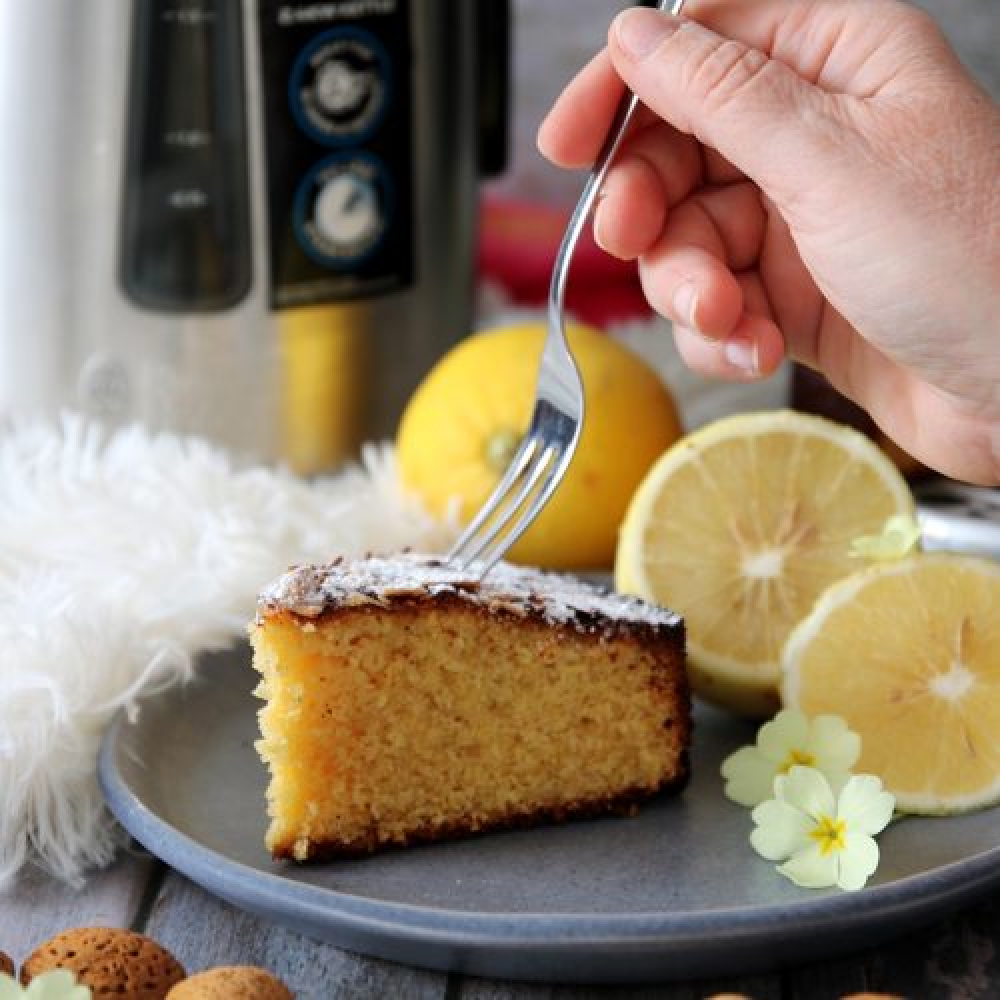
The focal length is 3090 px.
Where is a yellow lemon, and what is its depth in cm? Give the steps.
Location: (753, 539)
Edges: (689, 667), (833, 423)
Span in the image = √((833 - 689)² + (667 - 423)²) = 283 px
Real span ≈ 6.9 cm
Depth = focal length × real span / span in the image = 3090 × 6.9 / 283 = 75.3 cm
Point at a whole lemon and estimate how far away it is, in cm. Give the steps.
Location: (497, 423)
Edges: (403, 417), (659, 455)
Span in the image = √((659 - 403)² + (455 - 417)²) = 259 px
Real span ≈ 7.2 cm
Depth = focal length × real span / span in the image = 3090 × 7.2 / 259 = 85.9 cm
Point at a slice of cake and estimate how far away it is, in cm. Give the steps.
Location: (459, 703)
Edges: (263, 711), (687, 695)
Span in the image = √((687 - 263)² + (711 - 695)²) = 424 px
Real span ≈ 9.4 cm
Depth = focal length × real span / span in the image = 3090 × 9.4 / 424 = 68.5 cm
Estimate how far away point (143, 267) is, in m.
0.888
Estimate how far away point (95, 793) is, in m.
0.701
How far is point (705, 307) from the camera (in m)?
0.711
